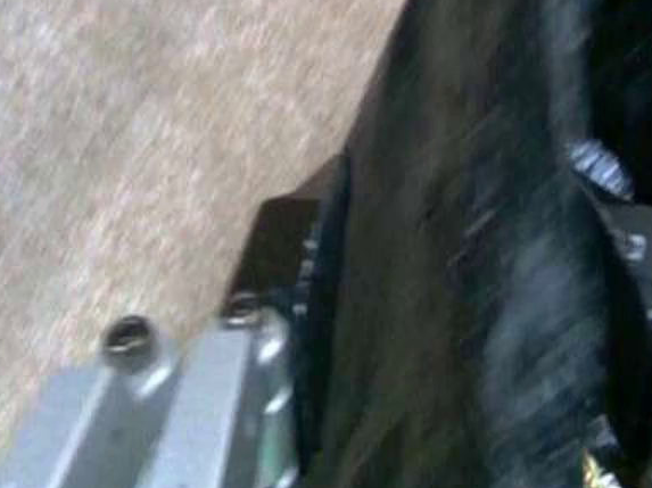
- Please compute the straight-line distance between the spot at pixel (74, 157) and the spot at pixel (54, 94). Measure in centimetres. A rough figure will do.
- 3 cm
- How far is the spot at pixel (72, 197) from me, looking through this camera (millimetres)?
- 334 mm
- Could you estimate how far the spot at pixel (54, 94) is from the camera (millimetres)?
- 344 mm
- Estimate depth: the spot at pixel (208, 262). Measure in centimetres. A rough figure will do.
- 35 cm
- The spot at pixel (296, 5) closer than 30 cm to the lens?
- no
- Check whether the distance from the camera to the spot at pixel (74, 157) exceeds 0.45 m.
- no
